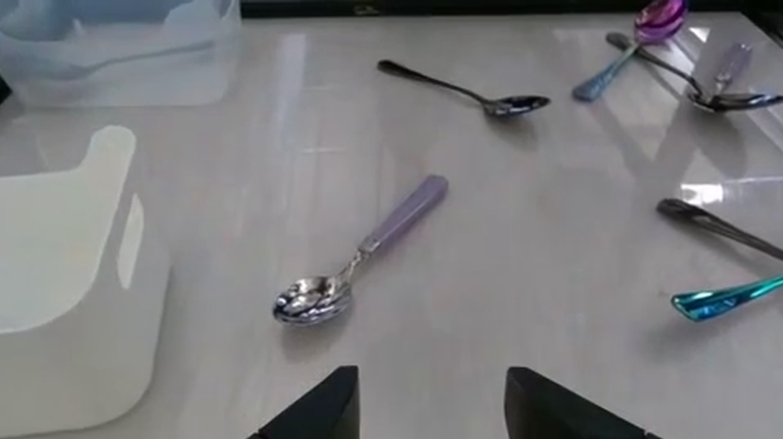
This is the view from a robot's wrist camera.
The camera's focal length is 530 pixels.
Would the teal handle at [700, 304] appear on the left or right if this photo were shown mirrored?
Left.
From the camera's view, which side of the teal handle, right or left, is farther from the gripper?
Right.
